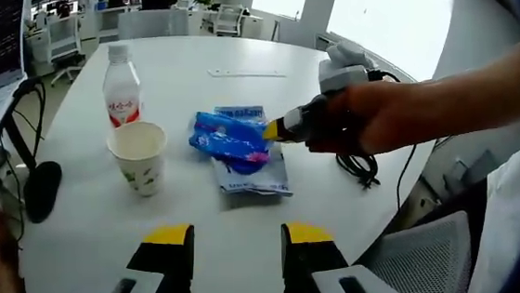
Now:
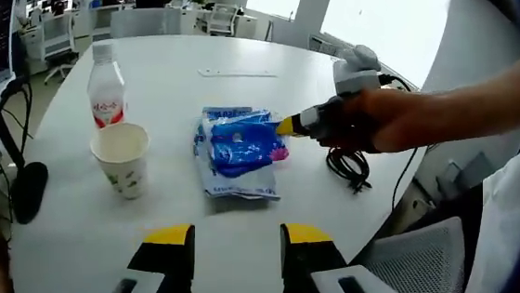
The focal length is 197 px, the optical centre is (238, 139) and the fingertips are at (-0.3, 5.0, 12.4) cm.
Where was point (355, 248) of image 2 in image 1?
[364, 244]
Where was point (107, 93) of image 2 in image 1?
[123, 92]
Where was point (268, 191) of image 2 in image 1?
[281, 187]
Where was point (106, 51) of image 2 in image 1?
[121, 51]
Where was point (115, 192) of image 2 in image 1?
[131, 189]
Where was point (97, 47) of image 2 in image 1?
[113, 48]
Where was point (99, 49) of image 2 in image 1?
[115, 50]
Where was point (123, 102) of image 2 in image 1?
[139, 101]
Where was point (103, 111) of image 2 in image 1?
[119, 110]
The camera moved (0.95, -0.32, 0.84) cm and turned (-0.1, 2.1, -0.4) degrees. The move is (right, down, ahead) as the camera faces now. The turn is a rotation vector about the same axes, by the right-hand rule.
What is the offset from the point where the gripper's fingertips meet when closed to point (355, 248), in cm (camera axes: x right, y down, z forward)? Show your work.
Match in image 1: (364, 244)
Lens distortion: too large to triangulate
Depth by eye: about 22.2 cm
Right of the camera: about 17.5 cm
Down from the camera: about 16.3 cm
From the fingertips = (right, down, depth) - fingertips = (17.5, 16.3, 22.2) - (-0.3, 5.0, 12.4) = (17.8, 11.3, 9.8) cm
Is that point where the fingertips would close? no
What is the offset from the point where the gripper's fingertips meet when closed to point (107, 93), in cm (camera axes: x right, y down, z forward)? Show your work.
Match in image 1: (123, 92)
Lens distortion: too large to triangulate
Depth by eye: about 19.3 cm
Right of the camera: about -15.8 cm
Down from the camera: about -5.5 cm
From the fingertips = (right, down, depth) - fingertips = (-15.8, -5.5, 19.3) - (-0.3, 5.0, 12.4) = (-15.5, -10.5, 6.9) cm
Is that point where the fingertips would close? no
